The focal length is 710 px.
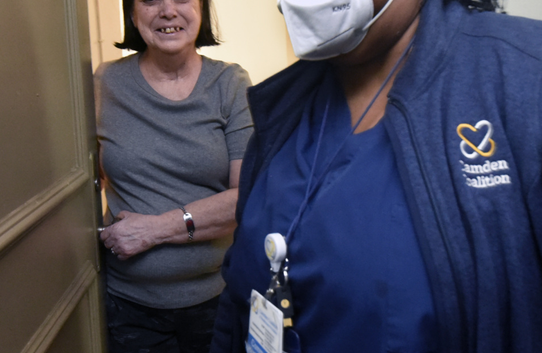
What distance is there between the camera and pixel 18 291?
93cm

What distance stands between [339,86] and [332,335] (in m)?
0.37

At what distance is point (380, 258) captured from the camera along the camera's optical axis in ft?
2.66

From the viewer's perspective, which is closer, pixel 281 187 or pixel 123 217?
pixel 281 187

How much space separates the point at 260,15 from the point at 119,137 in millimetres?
6266

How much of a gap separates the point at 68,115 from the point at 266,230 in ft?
1.56

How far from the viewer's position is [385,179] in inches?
33.5

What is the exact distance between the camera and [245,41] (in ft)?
25.8

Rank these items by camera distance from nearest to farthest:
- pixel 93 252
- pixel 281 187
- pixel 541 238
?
1. pixel 541 238
2. pixel 281 187
3. pixel 93 252

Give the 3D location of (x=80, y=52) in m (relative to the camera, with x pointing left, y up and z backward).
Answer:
(0.36, 0.23, -1.34)

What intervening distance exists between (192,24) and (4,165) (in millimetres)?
911

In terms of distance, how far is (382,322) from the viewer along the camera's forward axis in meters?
0.81

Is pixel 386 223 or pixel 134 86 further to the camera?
pixel 134 86

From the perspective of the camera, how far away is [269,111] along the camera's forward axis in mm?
1111

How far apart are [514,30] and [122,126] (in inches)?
40.6

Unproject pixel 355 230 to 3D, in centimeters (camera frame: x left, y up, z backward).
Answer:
(-10, -6, -84)

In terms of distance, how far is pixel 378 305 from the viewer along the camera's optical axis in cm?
81

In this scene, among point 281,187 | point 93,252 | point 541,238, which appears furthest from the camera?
point 93,252

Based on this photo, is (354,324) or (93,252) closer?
(354,324)

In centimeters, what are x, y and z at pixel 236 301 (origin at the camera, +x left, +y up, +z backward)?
(5, -20, -111)

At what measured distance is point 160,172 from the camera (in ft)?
5.38

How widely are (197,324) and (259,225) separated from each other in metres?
0.73

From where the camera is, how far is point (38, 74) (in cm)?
107
